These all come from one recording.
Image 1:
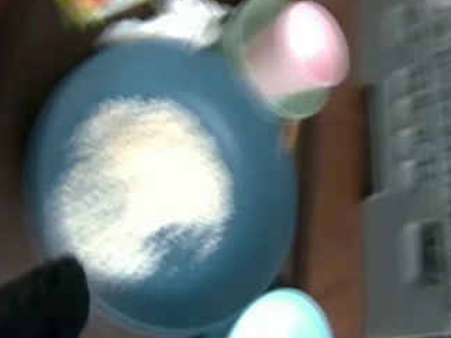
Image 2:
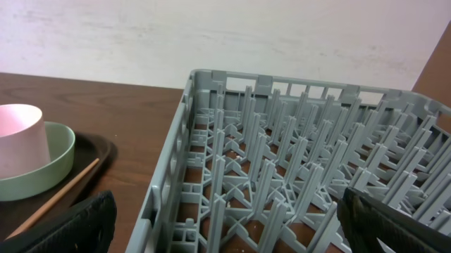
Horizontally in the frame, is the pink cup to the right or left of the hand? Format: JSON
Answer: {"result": "left"}
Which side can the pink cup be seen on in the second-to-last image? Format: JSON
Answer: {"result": "right"}
